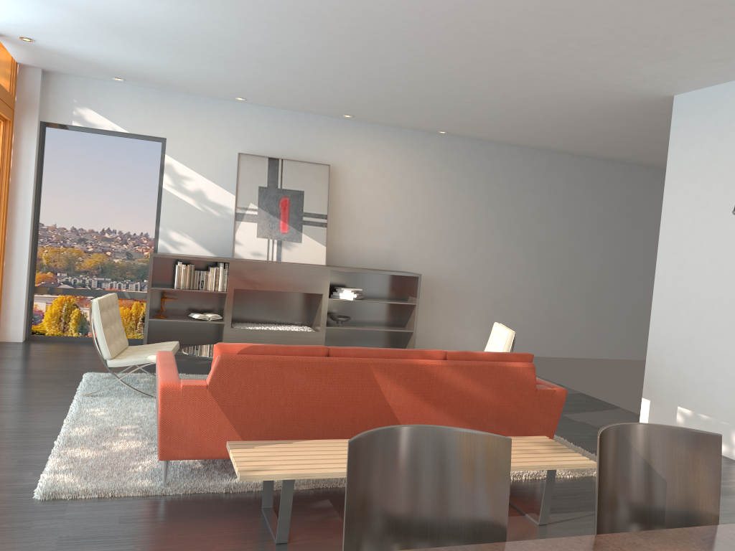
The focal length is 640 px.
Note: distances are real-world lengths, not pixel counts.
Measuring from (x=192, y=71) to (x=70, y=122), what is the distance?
1833mm

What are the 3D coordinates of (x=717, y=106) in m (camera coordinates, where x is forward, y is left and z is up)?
(5.57, -3.06, 1.43)

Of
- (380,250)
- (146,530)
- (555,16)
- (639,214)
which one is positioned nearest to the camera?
(146,530)

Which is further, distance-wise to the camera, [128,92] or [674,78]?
[128,92]

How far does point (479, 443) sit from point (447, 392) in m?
2.17

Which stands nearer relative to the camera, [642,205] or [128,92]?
[128,92]

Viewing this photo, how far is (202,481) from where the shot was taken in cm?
364

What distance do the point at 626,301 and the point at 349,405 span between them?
25.8ft

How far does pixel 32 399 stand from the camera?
5100 mm

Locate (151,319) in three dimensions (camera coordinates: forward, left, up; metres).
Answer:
(7.29, 2.47, -0.57)

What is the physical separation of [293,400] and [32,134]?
18.0 feet

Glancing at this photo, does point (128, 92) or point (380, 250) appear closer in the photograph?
point (128, 92)

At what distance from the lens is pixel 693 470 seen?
2.03m

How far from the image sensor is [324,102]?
7.71 m

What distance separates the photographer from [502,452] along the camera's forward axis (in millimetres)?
1760

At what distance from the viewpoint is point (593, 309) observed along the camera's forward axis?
33.2 feet

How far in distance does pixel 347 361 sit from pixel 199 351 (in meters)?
2.06

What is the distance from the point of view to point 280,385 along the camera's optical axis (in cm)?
358

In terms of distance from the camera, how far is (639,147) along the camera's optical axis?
8.71m

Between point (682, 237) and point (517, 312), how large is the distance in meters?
4.00

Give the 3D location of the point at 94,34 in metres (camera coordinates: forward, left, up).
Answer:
(5.76, 2.47, 2.13)

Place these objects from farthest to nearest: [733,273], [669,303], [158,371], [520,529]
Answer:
[669,303]
[733,273]
[158,371]
[520,529]

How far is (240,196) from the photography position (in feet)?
26.2
